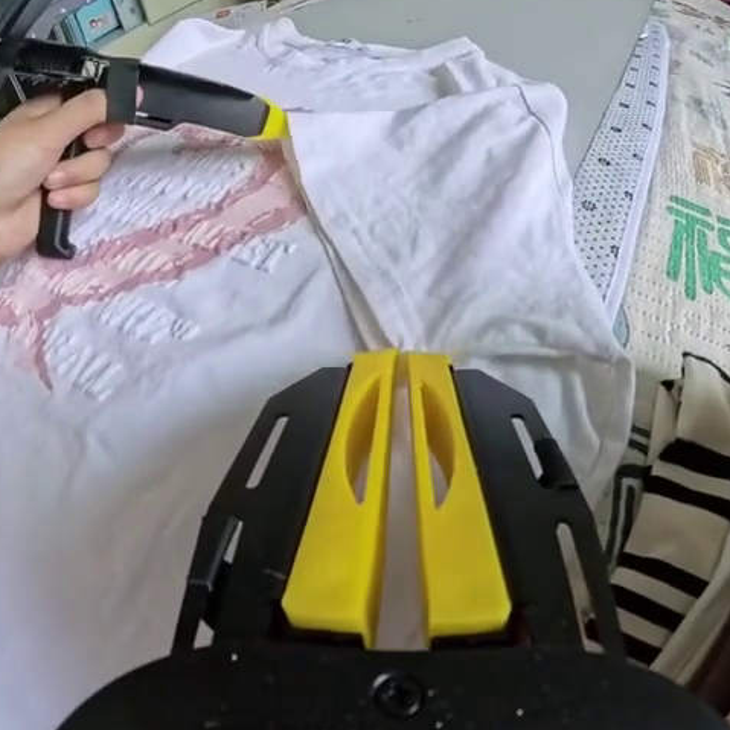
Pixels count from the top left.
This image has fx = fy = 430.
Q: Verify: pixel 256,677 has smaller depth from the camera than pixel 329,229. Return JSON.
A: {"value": true}
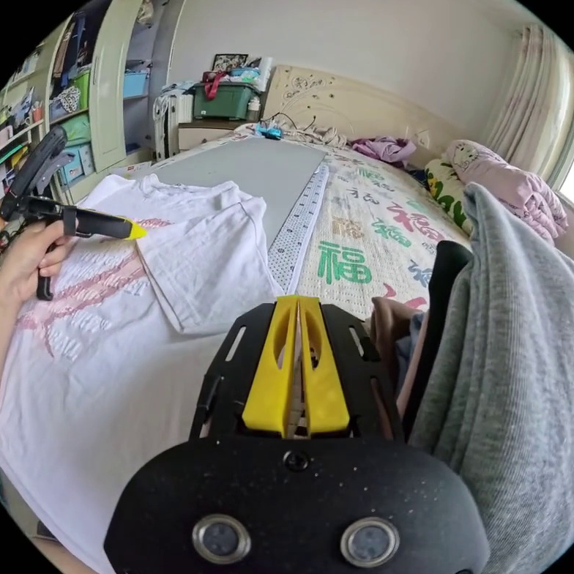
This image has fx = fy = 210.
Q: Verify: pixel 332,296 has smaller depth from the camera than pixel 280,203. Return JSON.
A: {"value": true}
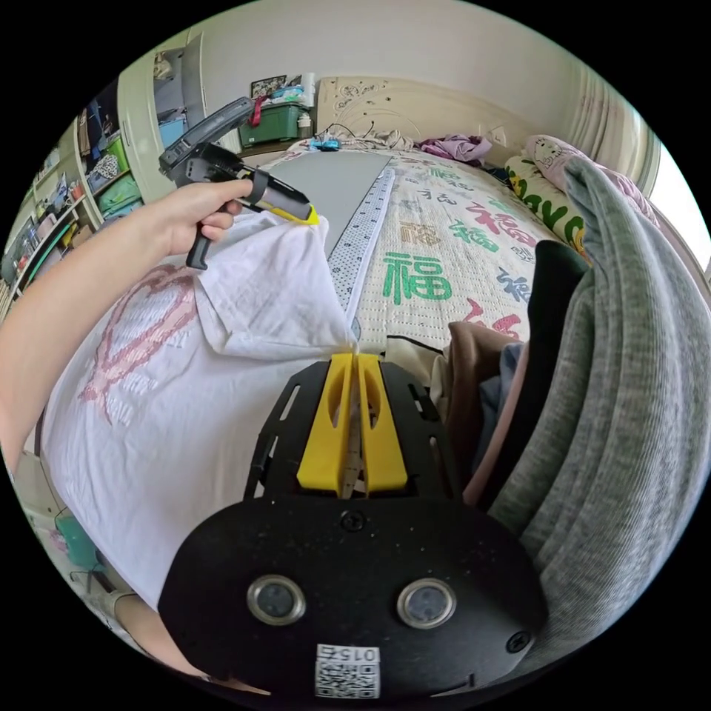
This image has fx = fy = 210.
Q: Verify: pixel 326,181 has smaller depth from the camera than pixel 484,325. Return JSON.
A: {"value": false}
